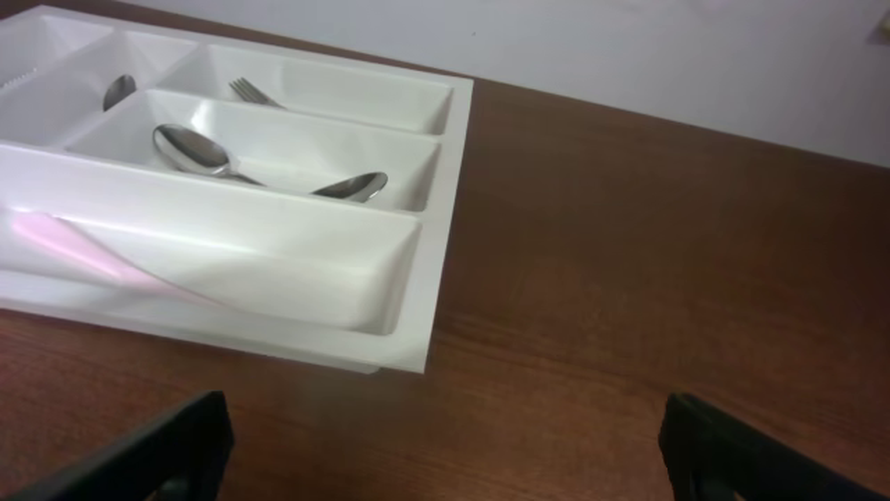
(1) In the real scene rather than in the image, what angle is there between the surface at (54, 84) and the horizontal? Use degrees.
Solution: 71°.
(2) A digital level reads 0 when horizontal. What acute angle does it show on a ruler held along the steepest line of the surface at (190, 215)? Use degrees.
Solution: 80°.
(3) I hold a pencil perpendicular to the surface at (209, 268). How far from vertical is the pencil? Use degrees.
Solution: 1°.
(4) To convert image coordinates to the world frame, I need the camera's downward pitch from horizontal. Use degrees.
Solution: 43°.
